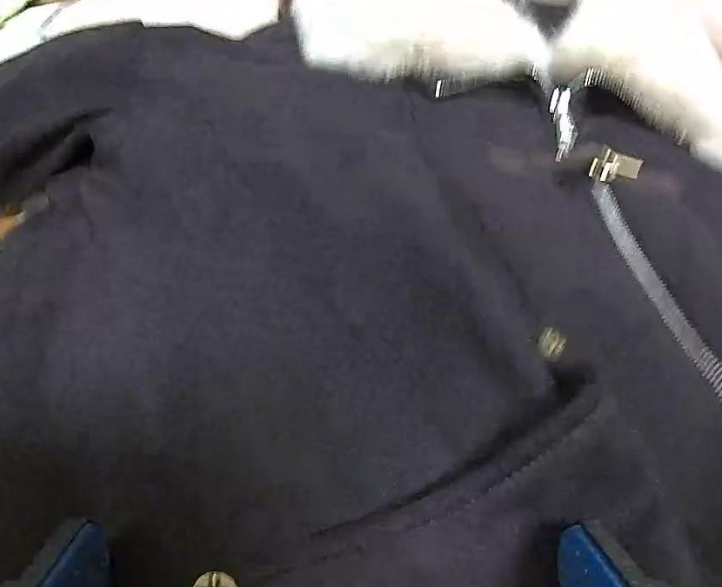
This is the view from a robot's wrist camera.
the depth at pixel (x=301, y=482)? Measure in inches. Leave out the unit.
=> 4.3
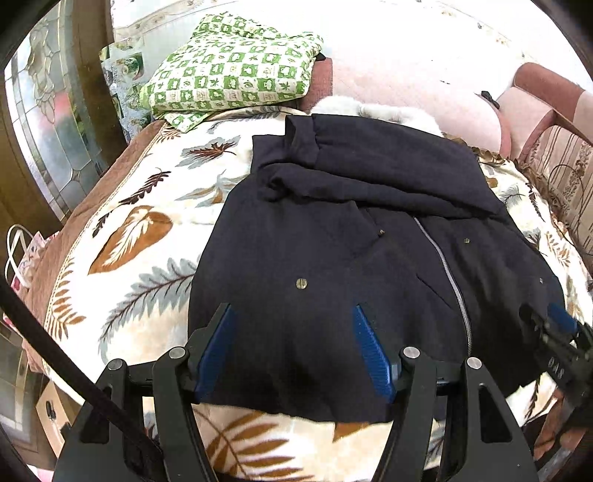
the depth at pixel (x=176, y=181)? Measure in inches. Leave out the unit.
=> 15.4
